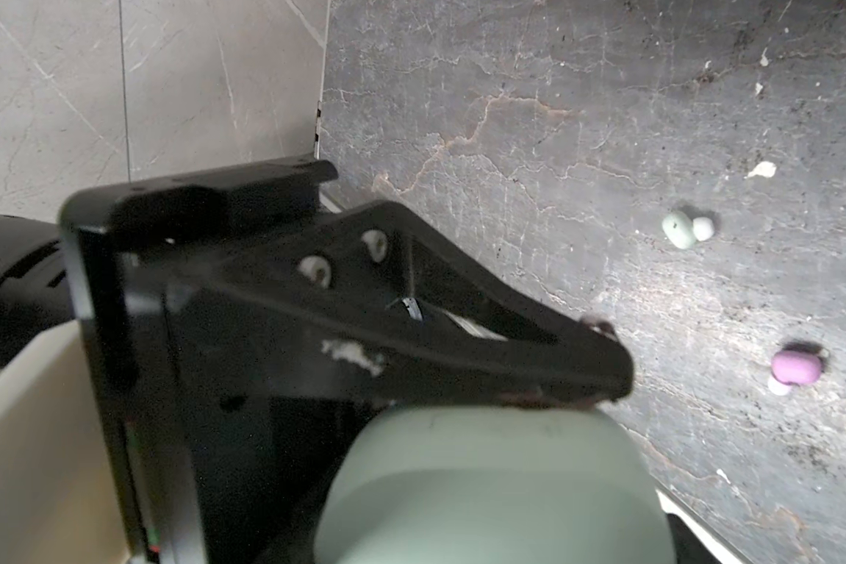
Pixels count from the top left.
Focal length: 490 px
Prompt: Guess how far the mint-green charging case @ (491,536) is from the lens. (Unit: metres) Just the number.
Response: 0.076

